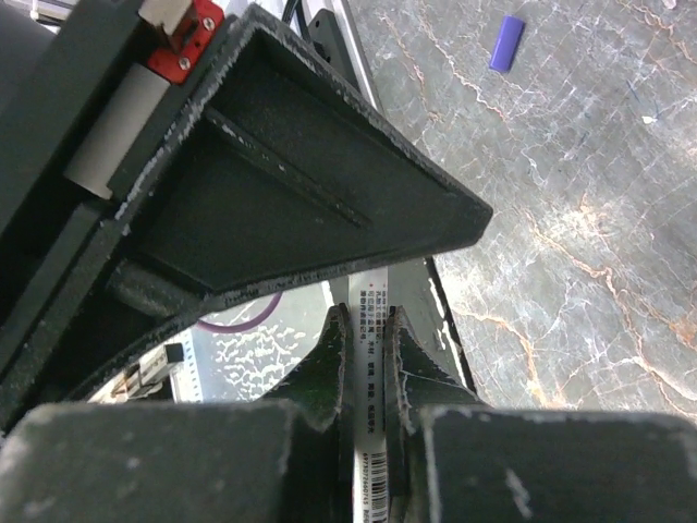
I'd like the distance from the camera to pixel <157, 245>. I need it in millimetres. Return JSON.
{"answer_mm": 108}
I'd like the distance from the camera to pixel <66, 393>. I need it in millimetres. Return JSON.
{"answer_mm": 102}
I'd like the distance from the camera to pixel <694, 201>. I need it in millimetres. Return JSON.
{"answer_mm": 212}
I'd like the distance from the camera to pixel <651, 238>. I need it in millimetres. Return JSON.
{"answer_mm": 226}
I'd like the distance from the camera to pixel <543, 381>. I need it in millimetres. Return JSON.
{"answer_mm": 274}
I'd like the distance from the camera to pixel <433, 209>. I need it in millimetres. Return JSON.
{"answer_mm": 124}
